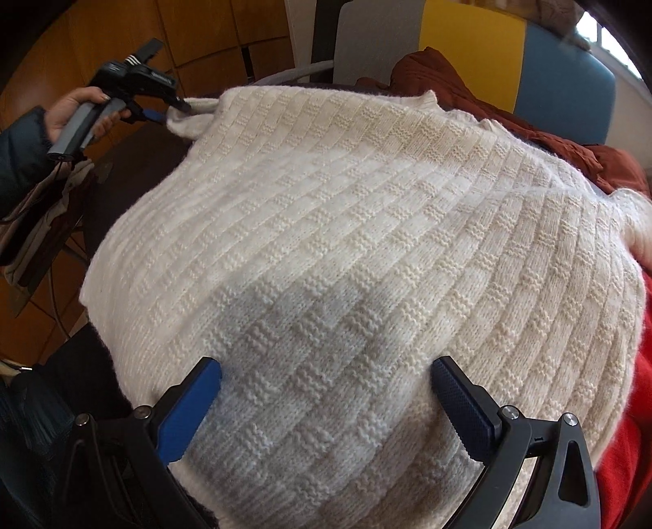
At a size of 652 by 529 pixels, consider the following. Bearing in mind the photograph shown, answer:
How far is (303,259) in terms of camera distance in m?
0.17

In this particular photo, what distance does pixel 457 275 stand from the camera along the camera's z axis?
144mm

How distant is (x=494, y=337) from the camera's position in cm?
11.7

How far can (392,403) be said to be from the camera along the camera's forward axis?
11.5 cm

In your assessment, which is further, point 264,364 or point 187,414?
point 264,364

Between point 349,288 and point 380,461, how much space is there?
0.330 feet

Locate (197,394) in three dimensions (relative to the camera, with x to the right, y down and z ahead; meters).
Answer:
(-0.062, 0.054, 0.102)

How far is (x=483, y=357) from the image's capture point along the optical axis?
0.12 meters

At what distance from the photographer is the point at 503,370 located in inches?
4.17

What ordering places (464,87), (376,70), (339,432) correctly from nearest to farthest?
1. (339,432)
2. (464,87)
3. (376,70)

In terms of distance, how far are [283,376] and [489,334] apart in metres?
0.12

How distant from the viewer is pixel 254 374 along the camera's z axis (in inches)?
5.24

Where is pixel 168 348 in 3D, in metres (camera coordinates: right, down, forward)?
(-0.111, 0.046, 0.148)

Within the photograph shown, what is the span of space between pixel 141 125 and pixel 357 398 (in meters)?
1.25

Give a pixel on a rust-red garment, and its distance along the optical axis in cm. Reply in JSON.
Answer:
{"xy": [469, 94], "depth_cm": 50.3}

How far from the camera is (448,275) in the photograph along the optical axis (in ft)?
0.48

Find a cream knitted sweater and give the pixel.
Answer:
(359, 252)

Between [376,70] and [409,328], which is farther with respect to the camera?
[376,70]

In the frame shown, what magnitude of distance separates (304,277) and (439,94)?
64.4 cm
